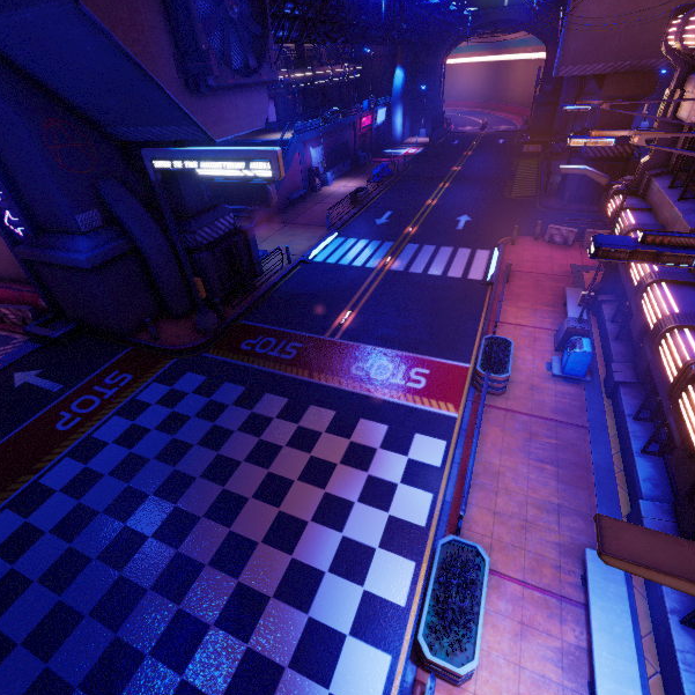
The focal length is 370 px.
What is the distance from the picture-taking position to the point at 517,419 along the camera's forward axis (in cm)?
1138

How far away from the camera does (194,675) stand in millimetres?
7170

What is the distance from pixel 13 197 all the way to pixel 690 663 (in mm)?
23048

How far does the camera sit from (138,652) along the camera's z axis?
296 inches

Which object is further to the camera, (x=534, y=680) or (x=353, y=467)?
(x=353, y=467)

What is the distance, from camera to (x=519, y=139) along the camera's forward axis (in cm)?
4628

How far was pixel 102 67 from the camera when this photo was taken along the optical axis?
10.7 meters

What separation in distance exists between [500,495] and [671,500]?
3529 millimetres

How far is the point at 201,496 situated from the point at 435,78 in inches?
2283

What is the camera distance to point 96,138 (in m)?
14.2

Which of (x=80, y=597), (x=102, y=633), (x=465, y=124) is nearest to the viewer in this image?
(x=102, y=633)

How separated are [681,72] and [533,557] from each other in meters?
14.0

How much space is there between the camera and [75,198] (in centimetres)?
1388

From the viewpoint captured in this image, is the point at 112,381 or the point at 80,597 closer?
the point at 80,597

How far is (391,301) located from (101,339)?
44.6 ft

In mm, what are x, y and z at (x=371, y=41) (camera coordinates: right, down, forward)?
(1965, -24737, 29855)

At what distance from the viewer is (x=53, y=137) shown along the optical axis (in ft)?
42.2

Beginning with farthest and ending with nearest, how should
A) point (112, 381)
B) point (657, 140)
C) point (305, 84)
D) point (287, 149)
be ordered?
point (305, 84) > point (287, 149) > point (112, 381) > point (657, 140)

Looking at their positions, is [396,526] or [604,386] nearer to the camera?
[396,526]

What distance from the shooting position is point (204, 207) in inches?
671

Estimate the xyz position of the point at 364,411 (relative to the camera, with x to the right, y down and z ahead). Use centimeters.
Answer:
(58, 212, 1233)

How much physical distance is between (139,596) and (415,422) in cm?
835

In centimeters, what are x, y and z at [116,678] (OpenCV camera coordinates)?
(-453, 647, 722)
